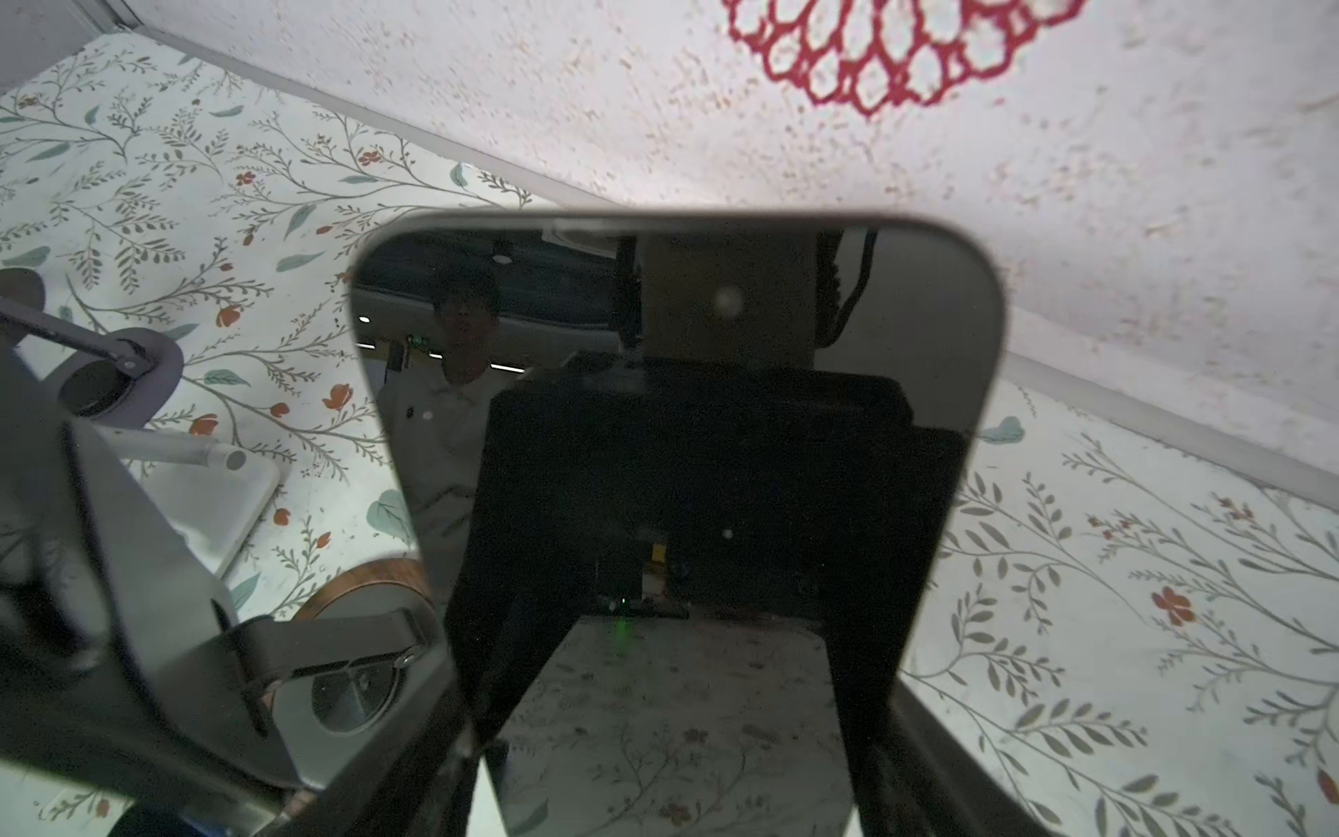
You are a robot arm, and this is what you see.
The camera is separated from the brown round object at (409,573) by 21cm.
